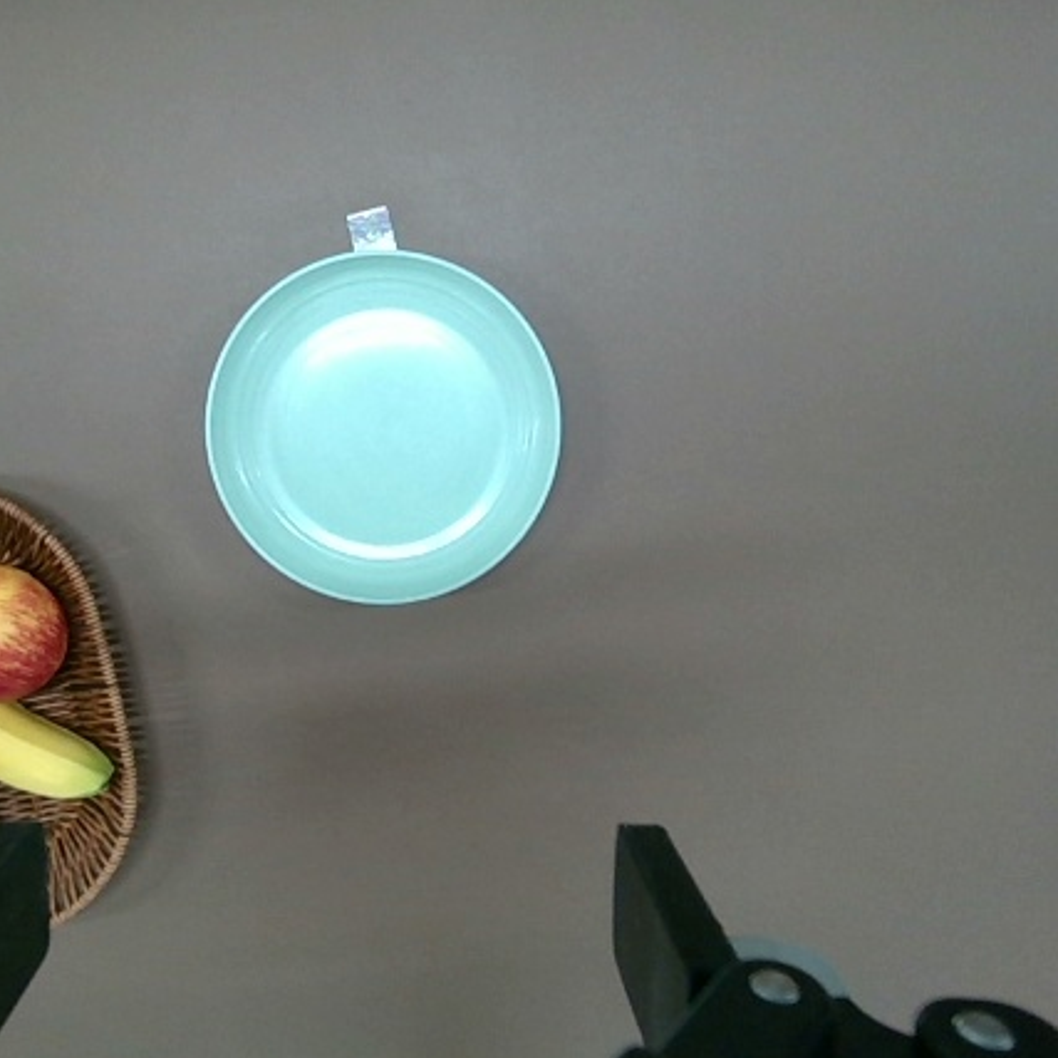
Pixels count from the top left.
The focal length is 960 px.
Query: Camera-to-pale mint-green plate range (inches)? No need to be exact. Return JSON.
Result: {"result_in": 22}
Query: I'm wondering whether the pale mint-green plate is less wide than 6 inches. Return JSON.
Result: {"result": false}
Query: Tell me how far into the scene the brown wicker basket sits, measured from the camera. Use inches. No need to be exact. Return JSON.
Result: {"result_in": 22}
